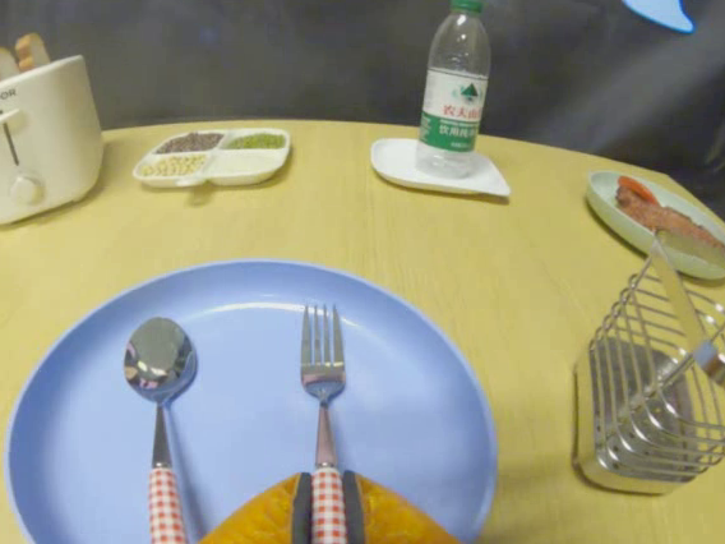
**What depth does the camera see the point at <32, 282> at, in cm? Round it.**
It's about 25 centimeters away.

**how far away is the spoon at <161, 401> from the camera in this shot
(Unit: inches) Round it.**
It's roughly 7 inches from the lens.

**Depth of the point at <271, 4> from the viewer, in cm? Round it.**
Roughly 52 centimeters from the viewpoint.

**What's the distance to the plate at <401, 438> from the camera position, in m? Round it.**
Somewhere near 0.17 meters.

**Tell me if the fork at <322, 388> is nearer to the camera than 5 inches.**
no

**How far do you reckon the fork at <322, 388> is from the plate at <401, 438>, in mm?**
About 45 millimeters, straight-line.

